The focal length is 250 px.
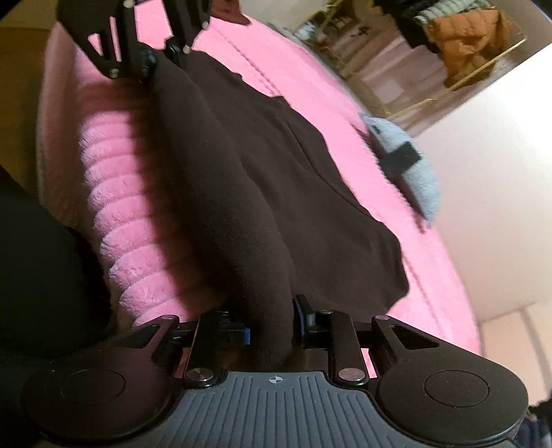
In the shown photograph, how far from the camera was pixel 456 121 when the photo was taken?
1.07 meters

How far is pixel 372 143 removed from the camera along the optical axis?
0.75 metres

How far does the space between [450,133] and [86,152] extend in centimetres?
157.5

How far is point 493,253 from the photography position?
1.08 meters

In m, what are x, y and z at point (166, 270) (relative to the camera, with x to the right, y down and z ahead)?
(-0.051, 0.015, 0.118)

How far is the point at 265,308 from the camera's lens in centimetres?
10.2

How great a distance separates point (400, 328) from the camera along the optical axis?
0.263 feet

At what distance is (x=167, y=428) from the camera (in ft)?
0.13

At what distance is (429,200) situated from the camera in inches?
28.03

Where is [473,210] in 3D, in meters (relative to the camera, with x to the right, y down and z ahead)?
(1.108, -0.160, 1.120)

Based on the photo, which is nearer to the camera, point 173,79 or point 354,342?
point 354,342

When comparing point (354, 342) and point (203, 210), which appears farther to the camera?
point (203, 210)

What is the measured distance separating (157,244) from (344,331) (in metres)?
0.09

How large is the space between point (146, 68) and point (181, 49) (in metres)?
0.04

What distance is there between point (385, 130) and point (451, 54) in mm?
1208

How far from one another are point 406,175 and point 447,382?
78.1 cm

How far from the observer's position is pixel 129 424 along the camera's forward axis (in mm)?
37

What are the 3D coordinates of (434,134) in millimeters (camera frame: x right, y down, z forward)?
(913, -590, 1173)

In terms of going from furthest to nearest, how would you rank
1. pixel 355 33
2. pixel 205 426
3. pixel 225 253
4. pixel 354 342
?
1. pixel 355 33
2. pixel 225 253
3. pixel 354 342
4. pixel 205 426

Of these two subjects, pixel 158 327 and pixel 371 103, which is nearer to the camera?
pixel 158 327

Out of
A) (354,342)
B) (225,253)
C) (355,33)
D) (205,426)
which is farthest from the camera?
(355,33)

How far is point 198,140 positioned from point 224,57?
0.32 metres

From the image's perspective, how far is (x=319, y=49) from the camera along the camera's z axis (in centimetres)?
202.6
